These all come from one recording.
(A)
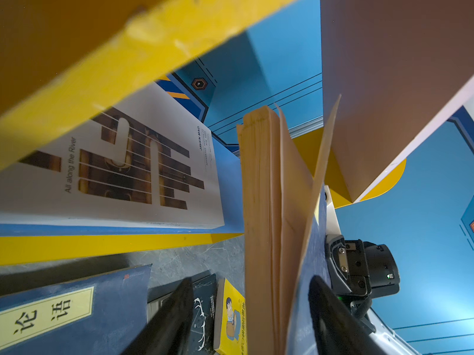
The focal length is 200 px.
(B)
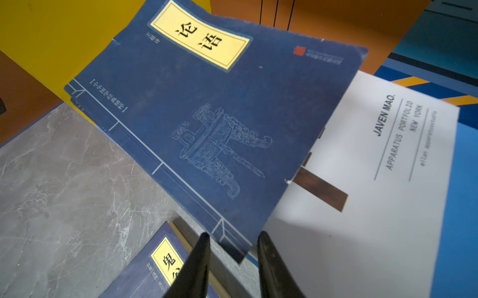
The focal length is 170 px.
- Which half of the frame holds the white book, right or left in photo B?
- Right.
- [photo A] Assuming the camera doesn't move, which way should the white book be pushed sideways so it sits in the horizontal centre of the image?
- Right.
